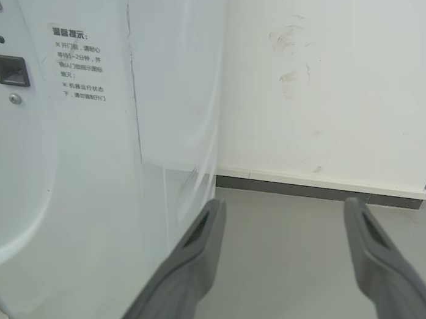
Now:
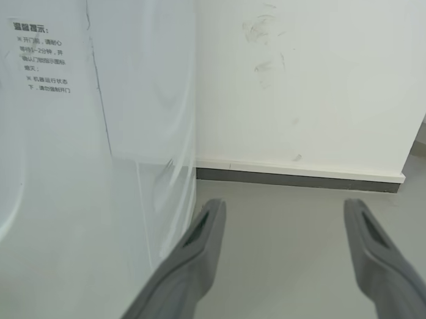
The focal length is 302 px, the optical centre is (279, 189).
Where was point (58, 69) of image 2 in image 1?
[95, 76]
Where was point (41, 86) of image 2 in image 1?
[76, 93]
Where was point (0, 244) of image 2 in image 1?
[24, 248]
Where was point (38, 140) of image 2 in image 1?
[70, 146]
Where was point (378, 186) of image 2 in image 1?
[399, 202]
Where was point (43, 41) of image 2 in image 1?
[82, 47]
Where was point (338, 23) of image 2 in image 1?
[366, 35]
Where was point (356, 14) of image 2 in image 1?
[384, 27]
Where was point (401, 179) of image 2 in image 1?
[424, 195]
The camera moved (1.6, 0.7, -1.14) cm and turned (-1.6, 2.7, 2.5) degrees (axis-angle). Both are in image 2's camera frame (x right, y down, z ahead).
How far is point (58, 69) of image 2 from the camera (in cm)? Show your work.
Match in image 1: (95, 76)
Lens distortion: too large to triangulate
Depth ~ 21.6 cm
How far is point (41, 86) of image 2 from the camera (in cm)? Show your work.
Match in image 1: (76, 93)
Lens distortion: too large to triangulate
Depth ~ 22.1 cm
